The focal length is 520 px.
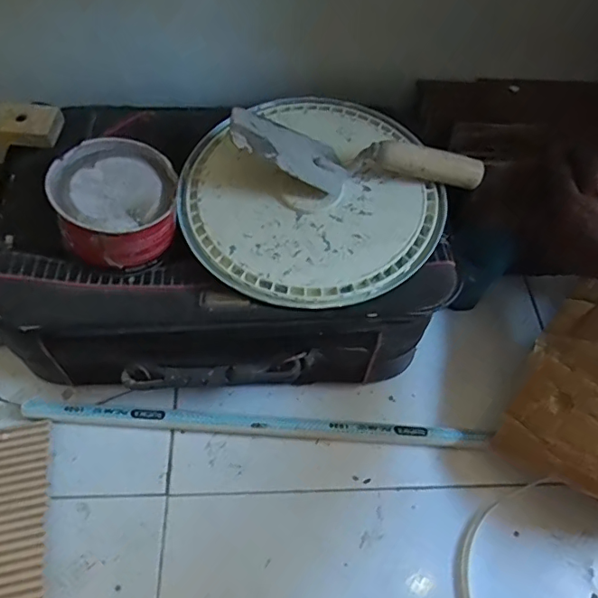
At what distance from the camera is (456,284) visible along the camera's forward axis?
22.07 inches

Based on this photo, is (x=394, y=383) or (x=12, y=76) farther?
(x=12, y=76)

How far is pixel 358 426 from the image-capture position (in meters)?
0.62

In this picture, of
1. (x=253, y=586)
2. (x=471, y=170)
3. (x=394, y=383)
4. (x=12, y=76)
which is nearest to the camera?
(x=253, y=586)

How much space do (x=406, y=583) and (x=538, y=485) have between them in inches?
7.69

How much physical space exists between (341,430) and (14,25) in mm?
820

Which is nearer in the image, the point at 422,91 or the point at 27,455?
the point at 27,455

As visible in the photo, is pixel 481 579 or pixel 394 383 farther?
pixel 394 383

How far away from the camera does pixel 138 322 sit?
0.52 m

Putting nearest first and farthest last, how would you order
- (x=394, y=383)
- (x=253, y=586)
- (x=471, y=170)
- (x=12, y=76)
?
(x=253, y=586), (x=471, y=170), (x=394, y=383), (x=12, y=76)

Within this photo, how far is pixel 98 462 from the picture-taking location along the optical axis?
59.7 centimetres

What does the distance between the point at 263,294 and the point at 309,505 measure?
0.801 feet

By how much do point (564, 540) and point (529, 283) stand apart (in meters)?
0.35

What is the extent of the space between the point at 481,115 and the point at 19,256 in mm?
569

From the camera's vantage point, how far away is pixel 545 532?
1.967 ft

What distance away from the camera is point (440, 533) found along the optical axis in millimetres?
585

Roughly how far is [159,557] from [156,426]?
0.14 m

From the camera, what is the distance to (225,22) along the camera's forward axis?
0.74 metres

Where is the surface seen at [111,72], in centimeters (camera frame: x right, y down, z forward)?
(-30.8, -37.2, 86.2)

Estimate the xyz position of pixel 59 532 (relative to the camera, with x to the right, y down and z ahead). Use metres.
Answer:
(-0.252, 0.245, 0.551)

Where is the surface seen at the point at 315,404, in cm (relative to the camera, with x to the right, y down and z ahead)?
(2.1, 13.2, 65.7)

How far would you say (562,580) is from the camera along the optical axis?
1.851 feet

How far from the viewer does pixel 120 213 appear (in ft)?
1.79
